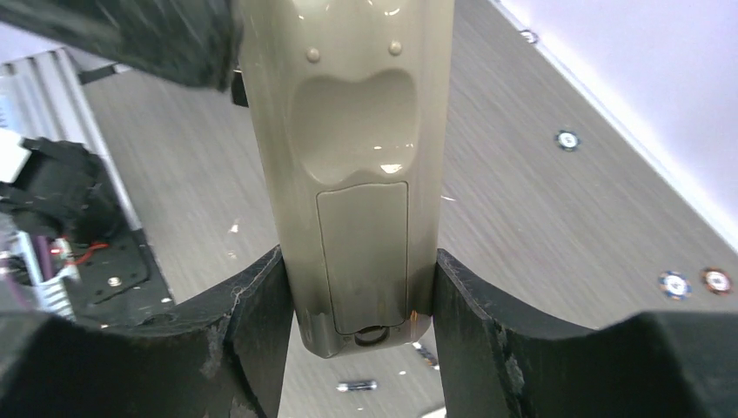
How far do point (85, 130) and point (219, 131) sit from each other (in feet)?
0.603

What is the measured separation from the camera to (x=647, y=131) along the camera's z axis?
0.610m

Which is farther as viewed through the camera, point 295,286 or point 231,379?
point 295,286

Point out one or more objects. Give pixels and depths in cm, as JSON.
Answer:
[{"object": "beige remote control", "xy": [361, 165], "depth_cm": 9.9}]

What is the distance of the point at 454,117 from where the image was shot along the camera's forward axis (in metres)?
0.600

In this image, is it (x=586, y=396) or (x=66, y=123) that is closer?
(x=586, y=396)

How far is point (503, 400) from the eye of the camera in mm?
68

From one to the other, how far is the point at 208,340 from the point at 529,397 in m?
0.055

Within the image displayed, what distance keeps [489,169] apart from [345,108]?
1.678 feet

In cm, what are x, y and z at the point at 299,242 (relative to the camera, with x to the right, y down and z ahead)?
(-2.1, 0.9, 10.9)

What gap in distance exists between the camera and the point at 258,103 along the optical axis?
90 millimetres

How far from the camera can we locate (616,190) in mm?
575

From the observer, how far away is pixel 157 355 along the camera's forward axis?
0.164ft

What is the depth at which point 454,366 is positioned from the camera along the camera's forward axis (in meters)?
0.104

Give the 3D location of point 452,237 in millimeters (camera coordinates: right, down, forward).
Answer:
(112, 37, 518)

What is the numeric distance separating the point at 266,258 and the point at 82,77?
2.095 feet

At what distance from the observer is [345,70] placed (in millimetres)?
87

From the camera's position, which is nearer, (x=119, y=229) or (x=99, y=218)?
(x=99, y=218)
